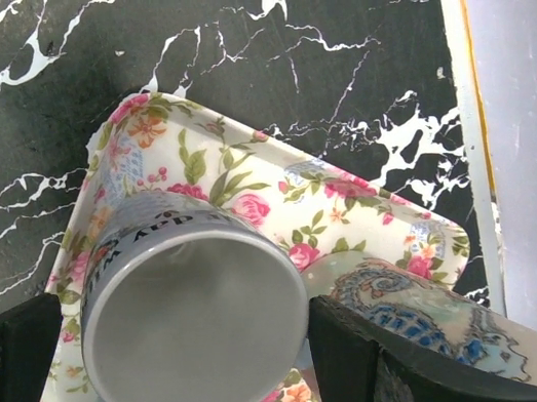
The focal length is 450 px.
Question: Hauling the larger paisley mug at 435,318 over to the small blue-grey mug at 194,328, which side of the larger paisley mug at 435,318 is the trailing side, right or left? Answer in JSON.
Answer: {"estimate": "right"}

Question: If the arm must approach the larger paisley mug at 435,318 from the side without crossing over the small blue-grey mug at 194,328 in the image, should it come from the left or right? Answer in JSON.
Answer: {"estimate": "right"}

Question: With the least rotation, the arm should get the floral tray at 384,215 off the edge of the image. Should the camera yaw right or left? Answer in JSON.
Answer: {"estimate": "left"}

